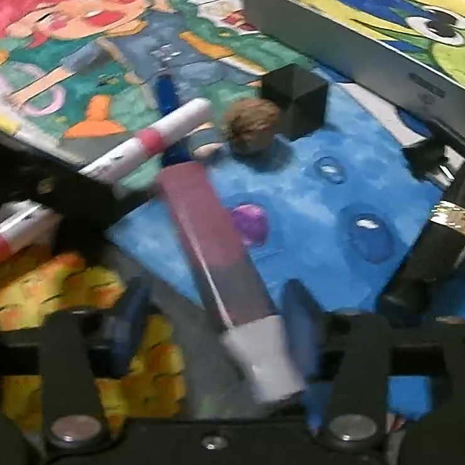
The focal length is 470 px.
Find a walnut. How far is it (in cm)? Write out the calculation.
Pixel: (251, 119)
Edges: (252, 98), (252, 154)
Apparent size = 154 − 98 = 56 px
Actual size ≈ 3.2 cm
Distance = focal length × actual size ÷ apparent size = 470 × 3.2 ÷ 56 = 26.9 cm
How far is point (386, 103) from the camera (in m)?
0.305
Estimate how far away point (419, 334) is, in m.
0.084
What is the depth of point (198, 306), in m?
0.183
